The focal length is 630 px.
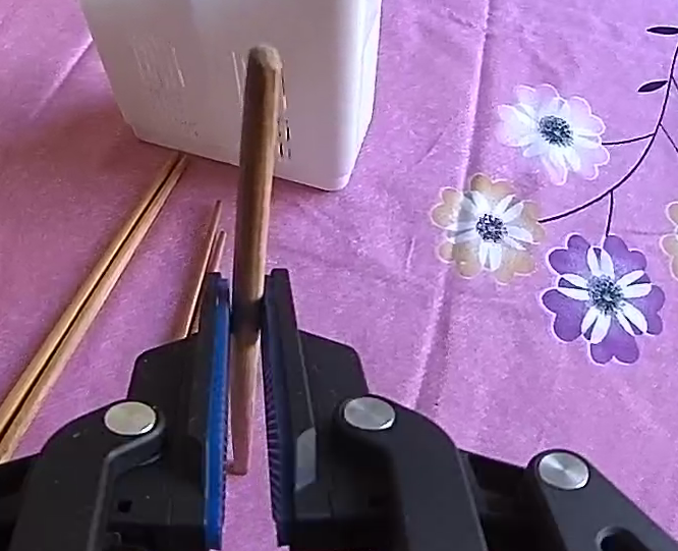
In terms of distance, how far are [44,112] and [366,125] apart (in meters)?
0.205

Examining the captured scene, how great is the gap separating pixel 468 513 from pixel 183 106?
275mm

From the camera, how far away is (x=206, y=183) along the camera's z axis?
1.107 ft

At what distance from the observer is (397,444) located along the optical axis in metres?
0.081

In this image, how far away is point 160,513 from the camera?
7.3cm

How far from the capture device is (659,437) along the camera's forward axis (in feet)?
0.911

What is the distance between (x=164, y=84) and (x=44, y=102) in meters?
0.129

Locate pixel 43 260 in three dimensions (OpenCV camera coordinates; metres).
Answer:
(-0.158, -0.004, 0.313)

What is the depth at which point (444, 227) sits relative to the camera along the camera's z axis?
12.93 inches

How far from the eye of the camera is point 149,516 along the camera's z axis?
73 millimetres

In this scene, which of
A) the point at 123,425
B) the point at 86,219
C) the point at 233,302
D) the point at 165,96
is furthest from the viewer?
the point at 86,219

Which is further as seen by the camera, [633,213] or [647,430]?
[633,213]

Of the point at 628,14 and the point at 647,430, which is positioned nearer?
the point at 647,430

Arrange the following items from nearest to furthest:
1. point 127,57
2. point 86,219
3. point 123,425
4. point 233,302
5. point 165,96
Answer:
point 123,425
point 233,302
point 127,57
point 165,96
point 86,219

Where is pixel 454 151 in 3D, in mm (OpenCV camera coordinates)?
(67, -69, 351)

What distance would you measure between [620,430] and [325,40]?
8.96 inches

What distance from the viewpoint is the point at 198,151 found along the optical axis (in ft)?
1.112

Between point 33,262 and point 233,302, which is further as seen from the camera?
point 33,262

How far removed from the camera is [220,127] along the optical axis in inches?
12.21

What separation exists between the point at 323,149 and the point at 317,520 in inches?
9.56

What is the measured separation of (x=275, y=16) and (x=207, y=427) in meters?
0.186

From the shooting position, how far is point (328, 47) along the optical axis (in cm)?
23.5

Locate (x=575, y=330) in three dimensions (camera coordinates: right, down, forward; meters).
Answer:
(0.120, 0.032, 0.303)
